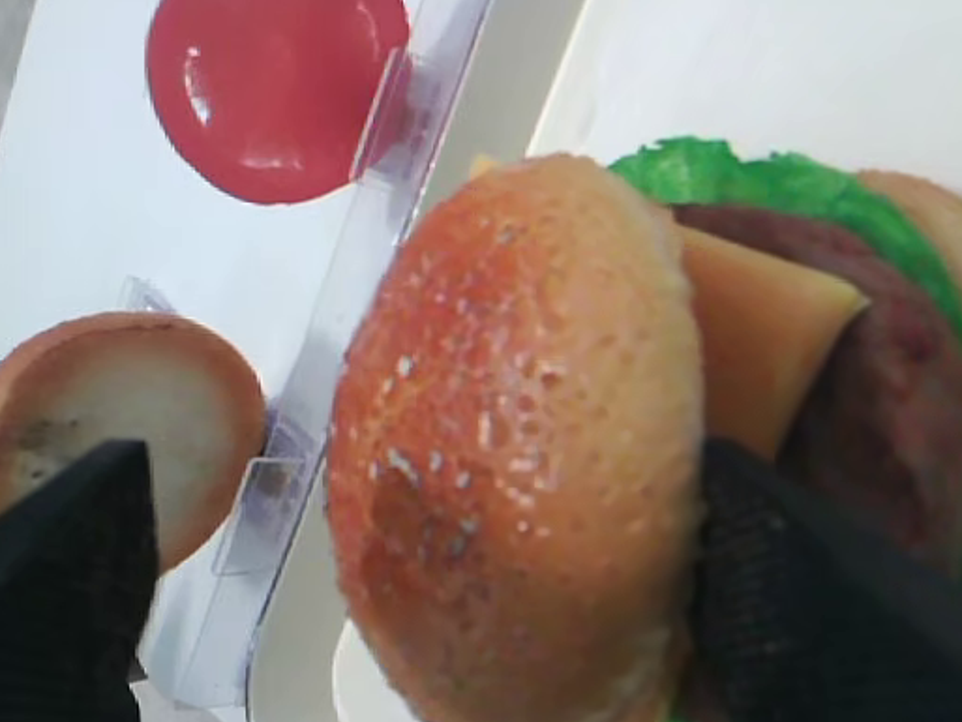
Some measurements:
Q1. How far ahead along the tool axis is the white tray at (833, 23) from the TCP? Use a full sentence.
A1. Counting only the direction the gripper points, the white tray at (833, 23) is ahead of the jaw tips by 9.7 centimetres.

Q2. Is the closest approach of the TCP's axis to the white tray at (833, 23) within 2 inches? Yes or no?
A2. no

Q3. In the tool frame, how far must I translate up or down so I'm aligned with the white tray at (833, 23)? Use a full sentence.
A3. The TCP, moving up or down in the tool frame to center on the white tray at (833, 23), needs to go 5.3 centimetres up.

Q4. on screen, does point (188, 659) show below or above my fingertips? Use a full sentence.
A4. In the photo, point (188, 659) is below the fingertips.

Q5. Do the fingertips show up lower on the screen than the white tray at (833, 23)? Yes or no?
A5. Yes.

